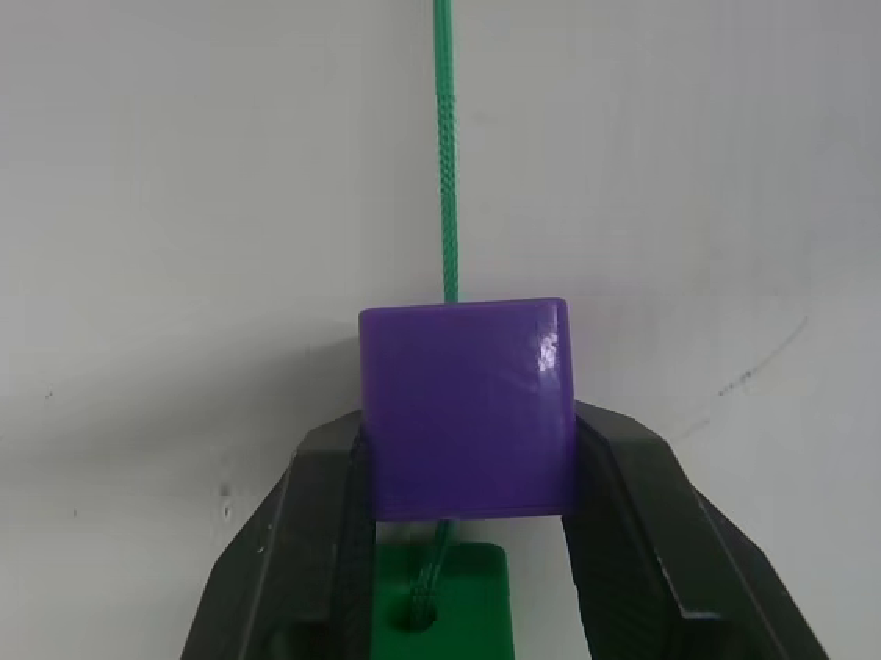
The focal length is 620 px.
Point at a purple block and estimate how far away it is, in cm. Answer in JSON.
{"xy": [465, 405], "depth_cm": 8.3}
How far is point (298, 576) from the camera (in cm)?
6.1
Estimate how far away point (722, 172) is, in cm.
10.4
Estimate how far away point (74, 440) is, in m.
0.117
